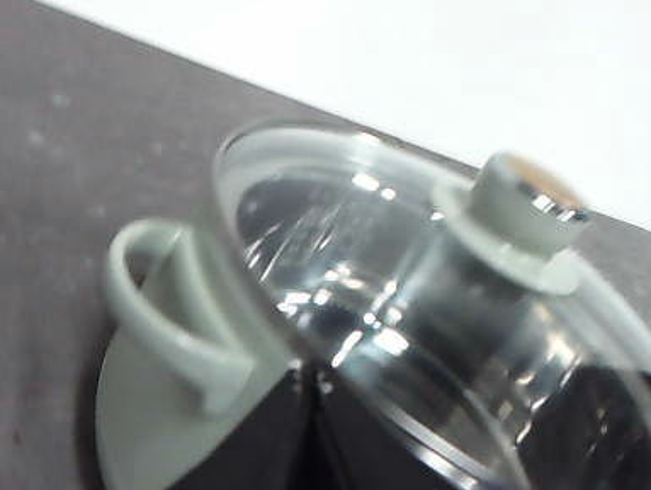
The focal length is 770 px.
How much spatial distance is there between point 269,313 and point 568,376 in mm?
217

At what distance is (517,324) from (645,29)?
0.678m

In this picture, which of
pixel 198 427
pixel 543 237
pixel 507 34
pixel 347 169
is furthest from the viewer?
pixel 507 34

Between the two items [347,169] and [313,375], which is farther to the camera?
[347,169]

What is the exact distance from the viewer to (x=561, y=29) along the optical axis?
0.915 m

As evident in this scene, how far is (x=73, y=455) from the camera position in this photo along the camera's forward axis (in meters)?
0.331

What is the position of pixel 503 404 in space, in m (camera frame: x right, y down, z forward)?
(0.096, 0.086, 0.422)

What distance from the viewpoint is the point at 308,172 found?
37.9cm

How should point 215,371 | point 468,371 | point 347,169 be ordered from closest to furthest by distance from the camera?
1. point 215,371
2. point 347,169
3. point 468,371

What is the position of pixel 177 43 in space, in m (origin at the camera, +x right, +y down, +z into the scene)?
(-0.153, -0.209, 0.794)

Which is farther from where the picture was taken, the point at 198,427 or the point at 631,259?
the point at 631,259

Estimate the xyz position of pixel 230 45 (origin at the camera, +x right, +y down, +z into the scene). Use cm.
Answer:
(-10.1, -21.2, 81.2)

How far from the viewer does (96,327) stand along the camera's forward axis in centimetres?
40.2

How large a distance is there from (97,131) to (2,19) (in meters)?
0.168

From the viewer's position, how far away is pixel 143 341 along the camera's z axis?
234mm

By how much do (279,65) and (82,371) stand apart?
0.541 m

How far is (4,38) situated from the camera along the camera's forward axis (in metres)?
0.622

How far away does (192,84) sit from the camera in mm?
742

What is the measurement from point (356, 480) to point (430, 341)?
35.2cm

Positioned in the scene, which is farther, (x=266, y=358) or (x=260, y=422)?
(x=266, y=358)

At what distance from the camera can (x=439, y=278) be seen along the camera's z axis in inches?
16.81

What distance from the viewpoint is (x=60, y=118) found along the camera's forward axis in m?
0.563

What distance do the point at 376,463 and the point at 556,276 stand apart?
21.7 cm
